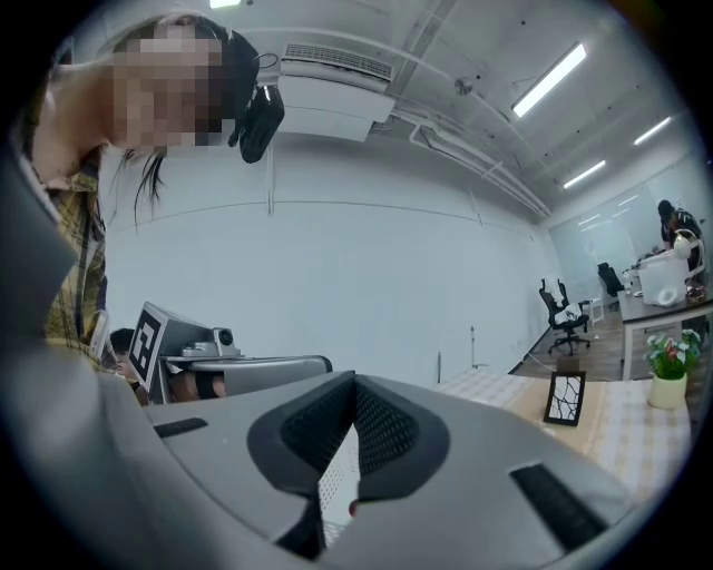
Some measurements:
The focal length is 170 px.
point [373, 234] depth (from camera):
131 cm
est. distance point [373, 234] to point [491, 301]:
157 cm
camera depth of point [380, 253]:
128 cm
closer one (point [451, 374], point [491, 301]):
Point [451, 374]
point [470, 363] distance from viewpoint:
133 cm
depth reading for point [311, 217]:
118 cm
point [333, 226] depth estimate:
122 cm
